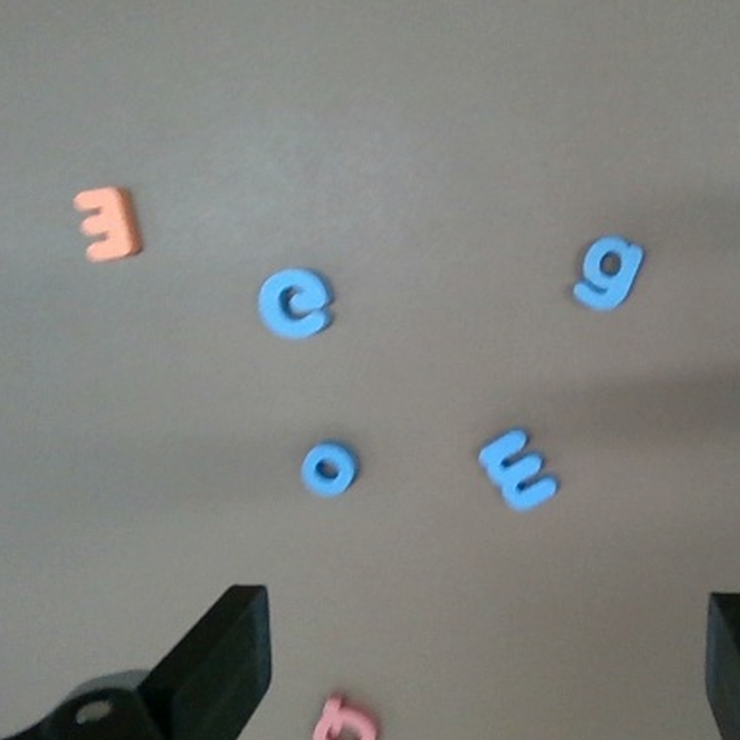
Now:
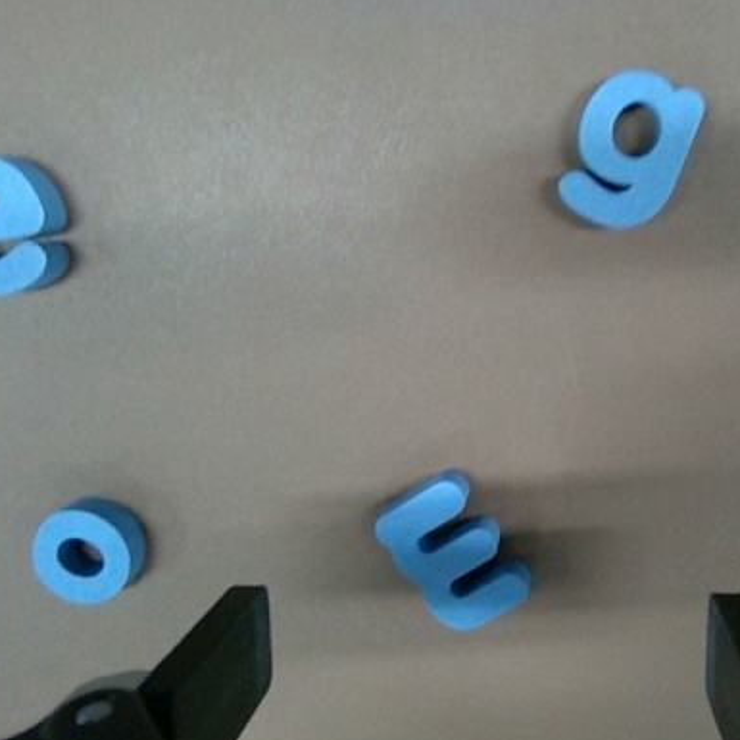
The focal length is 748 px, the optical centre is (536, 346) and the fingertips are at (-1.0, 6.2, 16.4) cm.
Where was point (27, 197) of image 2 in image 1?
[317, 289]
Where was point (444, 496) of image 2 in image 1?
[513, 439]
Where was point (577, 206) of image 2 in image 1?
[582, 299]
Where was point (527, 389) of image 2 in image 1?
[556, 385]
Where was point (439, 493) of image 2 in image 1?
[510, 438]
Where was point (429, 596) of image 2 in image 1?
[505, 492]
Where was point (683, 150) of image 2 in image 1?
[632, 275]
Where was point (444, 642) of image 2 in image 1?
[513, 516]
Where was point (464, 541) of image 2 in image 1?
[523, 463]
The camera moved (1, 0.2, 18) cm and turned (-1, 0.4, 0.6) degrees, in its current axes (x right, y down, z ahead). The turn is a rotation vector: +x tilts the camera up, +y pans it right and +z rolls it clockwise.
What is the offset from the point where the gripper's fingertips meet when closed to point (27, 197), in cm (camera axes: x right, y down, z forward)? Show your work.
Match in image 1: (317, 289)
Lens distortion: small
With the camera's turn undone = (317, 289) rotated by (1, -0.4, -0.6) degrees = (310, 278)
Shift in x = 310 - 27 = 283 px
Pixels from centre = 310 - 536 = -226 px
Depth = (focal length · move right - pixels from centre · move ahead) / shift = (748 · 1 - (-226) · 18) / 283 = (748 - (-4068)) / 283 = 4816 / 283 = 17.0 cm
Right of the camera = (x - centre x) · depth / focal length = (27 - 536) · 17.0 / 748 = -11.6 cm
Down from the camera = (y - centre y) · depth / focal length = (197 - 346) · 17.0 / 748 = -3.4 cm
From the fingertips = (right, down, depth) - fingertips = (-11.6, -3.4, 17.0) - (-1.0, 6.2, 16.4) = (-10.6, -9.6, 0.6) cm
If I closed now, would that point be between the fingertips? no
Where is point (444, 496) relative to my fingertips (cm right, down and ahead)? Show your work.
Match in image 1: (513, 439)
Lens distortion: small
With the camera's turn undone = (513, 439) rotated by (1, -0.4, -0.6) degrees = (509, 426)
Shift in y = 426 - 496 = -70 px
Pixels from centre = 426 - 346 = 80 px
Depth = (focal length · move down - pixels from centre · move ahead) / shift = (748 · 0.2 - 80 · 18) / (-70) = (149.6 - 1440) / (-70) = -1290.4 / (-70) = 18.4 cm
Right of the camera = (x - centre x) · depth / focal length = (444 - 536) · 18.4 / 748 = -2.3 cm
Down from the camera = (y - centre y) · depth / focal length = (496 - 346) · 18.4 / 748 = 3.7 cm
From the fingertips = (right, down, depth) - fingertips = (-2.3, 3.7, 18.4) - (-1.0, 6.2, 16.4) = (-1.3, -2.5, 2.0) cm
If I closed now, would that point be between the fingertips? no
